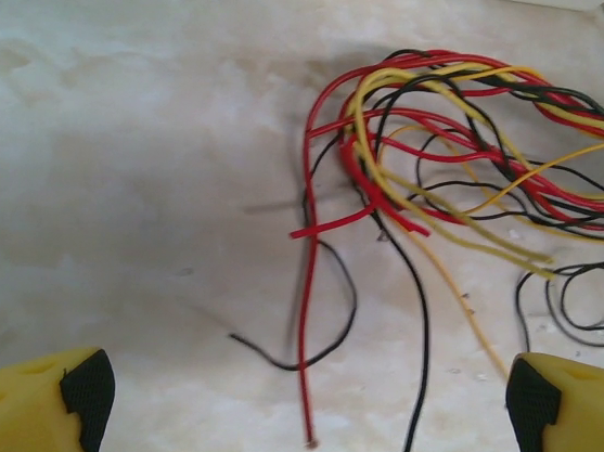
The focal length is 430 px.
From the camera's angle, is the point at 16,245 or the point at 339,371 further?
the point at 339,371

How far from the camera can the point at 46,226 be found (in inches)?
6.35

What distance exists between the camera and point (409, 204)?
0.649 ft

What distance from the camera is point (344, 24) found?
0.23 metres

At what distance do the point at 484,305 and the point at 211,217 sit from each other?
146 mm

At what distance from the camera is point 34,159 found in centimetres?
16.4

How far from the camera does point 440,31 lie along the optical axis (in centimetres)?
25.0

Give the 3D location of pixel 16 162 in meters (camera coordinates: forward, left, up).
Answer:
(0.162, 0.109, 0.024)

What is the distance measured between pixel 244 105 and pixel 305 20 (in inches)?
2.45

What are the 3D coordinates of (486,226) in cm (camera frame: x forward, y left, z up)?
(23.2, -10.1, 0.0)

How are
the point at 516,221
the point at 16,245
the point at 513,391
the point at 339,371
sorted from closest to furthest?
the point at 513,391 < the point at 16,245 < the point at 339,371 < the point at 516,221

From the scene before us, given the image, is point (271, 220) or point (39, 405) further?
point (271, 220)

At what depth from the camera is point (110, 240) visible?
168mm

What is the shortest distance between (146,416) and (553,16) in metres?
0.34

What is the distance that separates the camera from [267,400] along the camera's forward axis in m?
0.18

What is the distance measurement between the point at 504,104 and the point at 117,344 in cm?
24.5

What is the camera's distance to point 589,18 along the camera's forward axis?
0.991 feet

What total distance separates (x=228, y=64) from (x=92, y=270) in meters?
0.11

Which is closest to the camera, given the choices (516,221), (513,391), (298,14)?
(513,391)

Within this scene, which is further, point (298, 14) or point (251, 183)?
point (298, 14)

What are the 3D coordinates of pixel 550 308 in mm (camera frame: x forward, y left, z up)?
(236, -139, -46)

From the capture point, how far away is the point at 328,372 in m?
0.19

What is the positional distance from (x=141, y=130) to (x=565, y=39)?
0.943 ft
